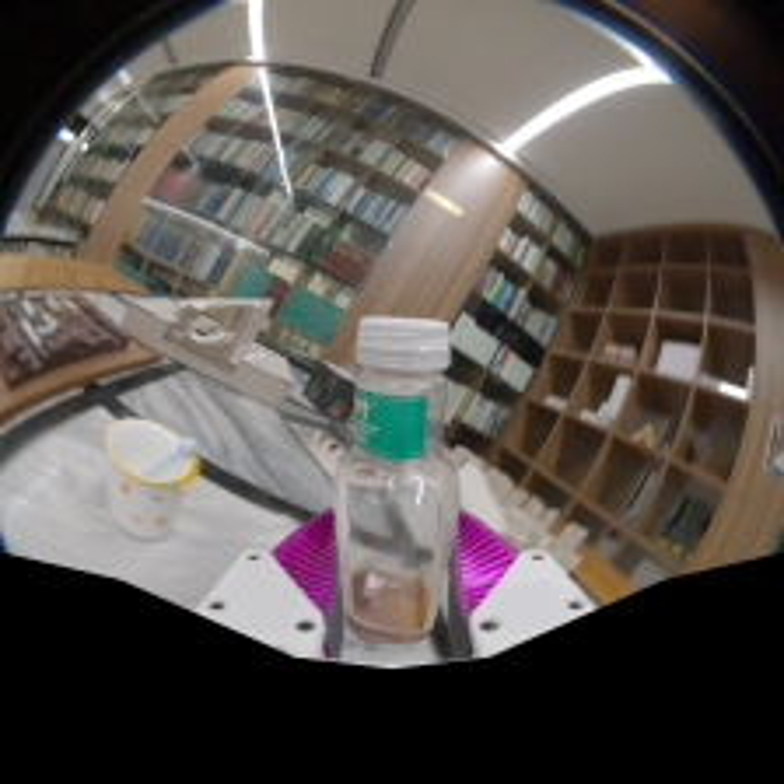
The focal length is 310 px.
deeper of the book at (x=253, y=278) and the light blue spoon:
the book
